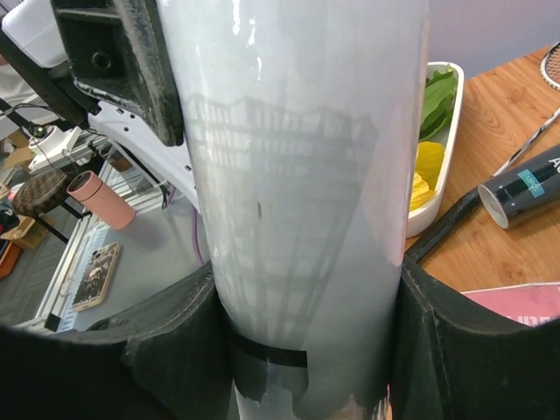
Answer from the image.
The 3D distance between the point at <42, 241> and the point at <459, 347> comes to 3488 millimetres.
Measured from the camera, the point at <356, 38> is 62 millimetres away.
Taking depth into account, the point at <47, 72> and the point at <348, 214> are 460 millimetres apart.
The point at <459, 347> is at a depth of 60 millimetres.
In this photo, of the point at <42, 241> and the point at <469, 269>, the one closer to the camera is the point at <469, 269>.
